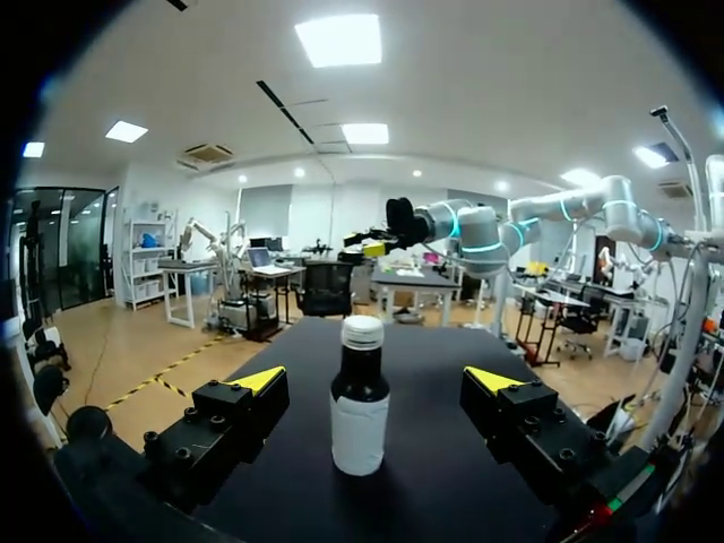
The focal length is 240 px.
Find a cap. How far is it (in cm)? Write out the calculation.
Pixel: (363, 333)
Endpoints: (342, 333), (382, 333)
Size in the image = 382 − 342 = 40 px
True size ≈ 3.7 cm
Distance = focal length × true size ÷ size in the image = 240 × 3.7 ÷ 40 = 22.2 cm
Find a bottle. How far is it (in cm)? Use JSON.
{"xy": [360, 389], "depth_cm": 20.7}
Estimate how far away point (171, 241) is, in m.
3.31
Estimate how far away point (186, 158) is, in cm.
267.6
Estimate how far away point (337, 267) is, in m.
2.19
